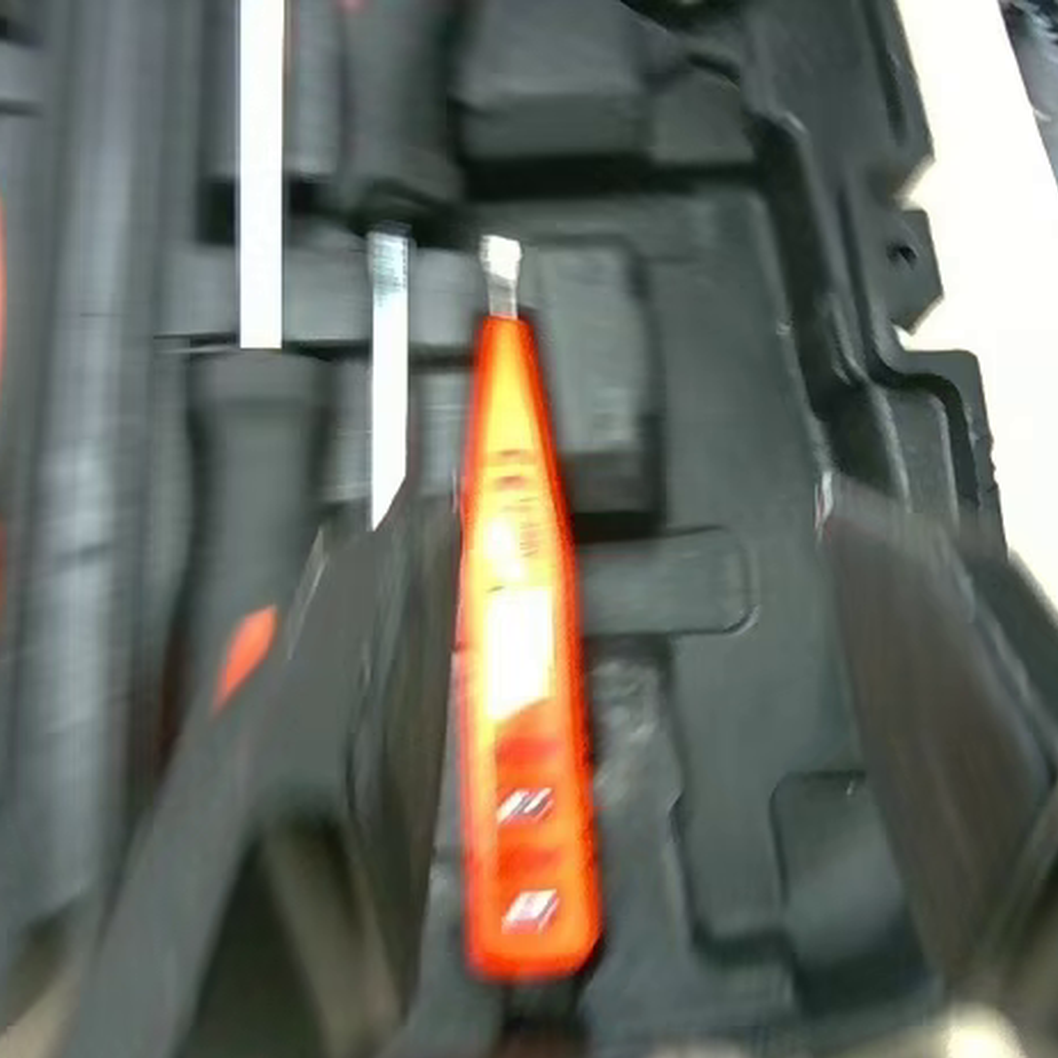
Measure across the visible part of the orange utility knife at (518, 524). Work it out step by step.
Actual size ≈ 12.1 cm
Endpoints: (507, 240), (536, 979)
Apparent size = sqrt((536 - 507)^2 + (979 - 240)^2) = 740 px
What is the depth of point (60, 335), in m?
0.14
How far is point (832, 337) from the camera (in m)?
0.16
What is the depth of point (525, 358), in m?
0.15
